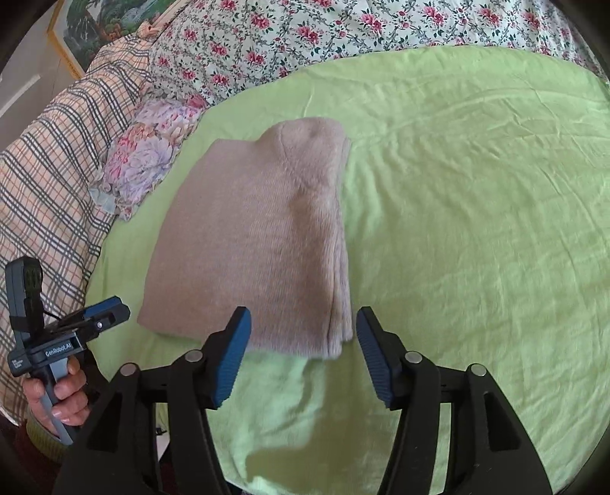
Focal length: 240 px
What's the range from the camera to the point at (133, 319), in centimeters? ~26.6 cm
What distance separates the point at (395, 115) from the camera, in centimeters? ~29.6 cm
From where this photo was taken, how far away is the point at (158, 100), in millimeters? ~556 mm
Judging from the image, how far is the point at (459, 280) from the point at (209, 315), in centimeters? ~19.2 cm
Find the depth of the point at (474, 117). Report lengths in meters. ~0.214 m
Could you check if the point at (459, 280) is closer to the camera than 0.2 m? yes
